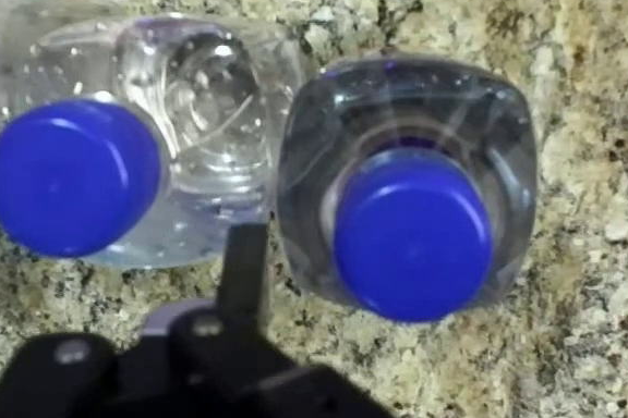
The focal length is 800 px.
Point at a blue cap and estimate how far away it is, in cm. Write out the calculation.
Pixel: (74, 167)
Opposite edges: (74, 100), (74, 256)
Span in the image = 256 - 100 = 156 px
Physical span ≈ 2.9 cm
Distance from the camera = focal length × physical span / span in the image = 800 × 2.9 / 156 = 14.9 cm
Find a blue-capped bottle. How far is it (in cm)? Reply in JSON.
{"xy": [132, 164], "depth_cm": 15.3}
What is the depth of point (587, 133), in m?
0.316
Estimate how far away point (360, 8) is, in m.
0.315
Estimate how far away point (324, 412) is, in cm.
9.3
